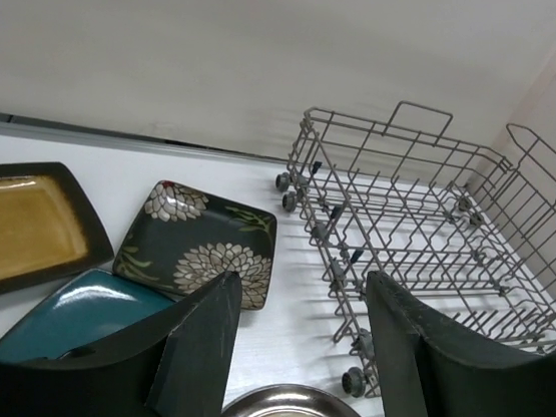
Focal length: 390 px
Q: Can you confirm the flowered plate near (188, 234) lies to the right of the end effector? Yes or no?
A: no
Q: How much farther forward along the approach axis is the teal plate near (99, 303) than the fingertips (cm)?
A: ~12.5 cm
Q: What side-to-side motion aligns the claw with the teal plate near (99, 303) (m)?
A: left 0.228 m
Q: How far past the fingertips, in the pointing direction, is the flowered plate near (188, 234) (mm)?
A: ~267 mm
